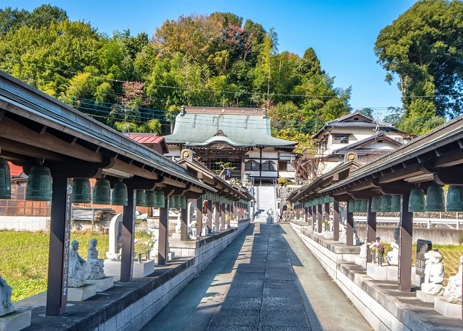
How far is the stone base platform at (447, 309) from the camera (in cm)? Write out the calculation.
Opposite edges: (434, 304), (461, 312)
Physical size ≈ 40.4 cm
Size in pixels = sqrt((461 - 434)^2 + (312 - 304)^2) = 28 px
Focal length ≈ 450 px
Distance = focal length * physical size / size in pixels = 450 * 40.4 / 28 = 649.3 cm
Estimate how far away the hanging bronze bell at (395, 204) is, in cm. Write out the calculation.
Opposite edges: (396, 194), (396, 212)
Physical size ≈ 37.1 cm
Size in pixels = 212 - 194 = 18 px
Distance = focal length * physical size / size in pixels = 450 * 37.1 / 18 = 927.5 cm
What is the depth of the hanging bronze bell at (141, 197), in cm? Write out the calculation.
Opposite edges: (140, 189), (140, 206)
Physical size ≈ 37.3 cm
Size in pixels = 206 - 189 = 17 px
Distance = focal length * physical size / size in pixels = 450 * 37.3 / 17 = 987.4 cm
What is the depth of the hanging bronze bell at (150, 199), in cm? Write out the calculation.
Opposite edges: (150, 190), (150, 207)
Physical size ≈ 39.3 cm
Size in pixels = 207 - 190 = 17 px
Distance = focal length * physical size / size in pixels = 450 * 39.3 / 17 = 1040.3 cm
